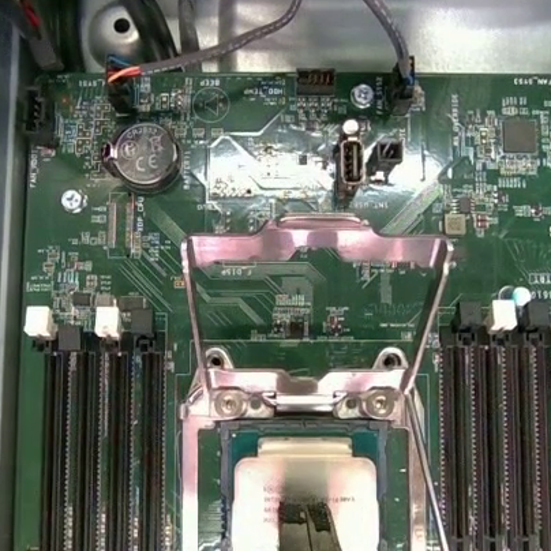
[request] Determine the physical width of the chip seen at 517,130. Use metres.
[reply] Around 0.012 meters, I'd say.
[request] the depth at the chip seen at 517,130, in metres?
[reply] Around 0.177 meters.
